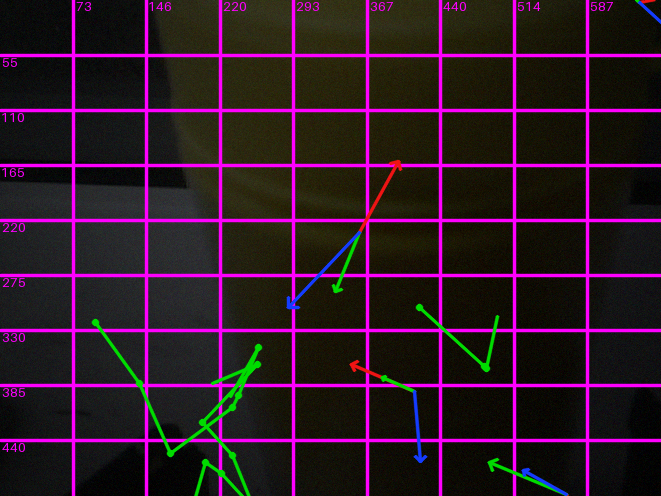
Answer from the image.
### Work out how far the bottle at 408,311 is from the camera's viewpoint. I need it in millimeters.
94

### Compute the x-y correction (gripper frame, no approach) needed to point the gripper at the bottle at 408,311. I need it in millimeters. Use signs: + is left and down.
(+1, -34)

